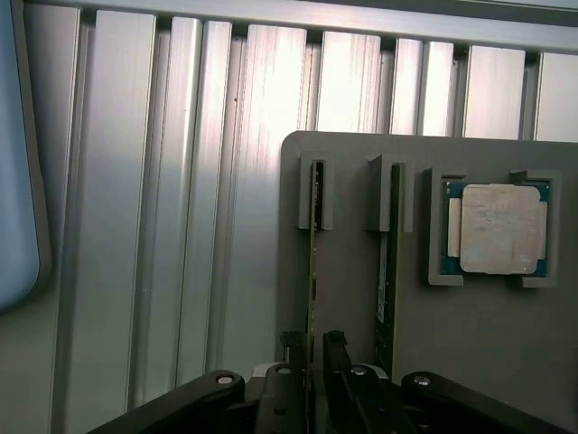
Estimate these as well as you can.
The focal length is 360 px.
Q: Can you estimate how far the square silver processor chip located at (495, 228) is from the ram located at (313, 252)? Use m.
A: approx 0.088 metres
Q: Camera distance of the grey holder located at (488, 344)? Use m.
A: The camera is 0.183 metres from the grey holder located at (488, 344).
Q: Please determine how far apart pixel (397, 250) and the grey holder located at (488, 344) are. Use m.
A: Roughly 0.082 metres in a straight line.
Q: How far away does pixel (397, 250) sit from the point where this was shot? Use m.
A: It's 0.155 metres away.
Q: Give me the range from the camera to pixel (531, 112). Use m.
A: 0.192 metres.
